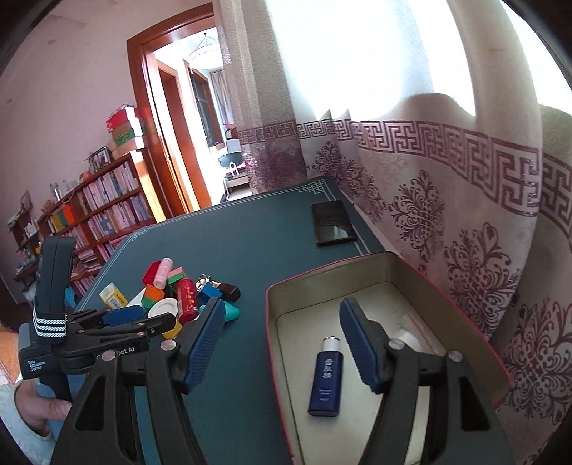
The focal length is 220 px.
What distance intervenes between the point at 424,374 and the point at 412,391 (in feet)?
0.05

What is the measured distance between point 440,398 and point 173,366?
9.0cm

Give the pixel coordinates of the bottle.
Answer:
(327, 379)

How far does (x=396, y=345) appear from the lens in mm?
66

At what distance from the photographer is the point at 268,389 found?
192mm

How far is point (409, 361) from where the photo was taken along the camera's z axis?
0.186ft

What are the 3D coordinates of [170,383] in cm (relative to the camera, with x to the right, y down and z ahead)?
(-3.3, 4.2, 4.8)

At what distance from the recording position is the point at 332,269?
0.27 meters

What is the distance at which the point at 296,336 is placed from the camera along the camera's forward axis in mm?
248

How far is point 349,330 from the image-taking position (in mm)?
92

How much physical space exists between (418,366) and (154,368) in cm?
8.5

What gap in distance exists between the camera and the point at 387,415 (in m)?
0.04

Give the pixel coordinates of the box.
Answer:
[393, 272]

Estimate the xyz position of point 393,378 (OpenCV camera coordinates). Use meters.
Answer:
(0.034, 0.043, 0.052)

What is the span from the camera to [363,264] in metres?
0.28
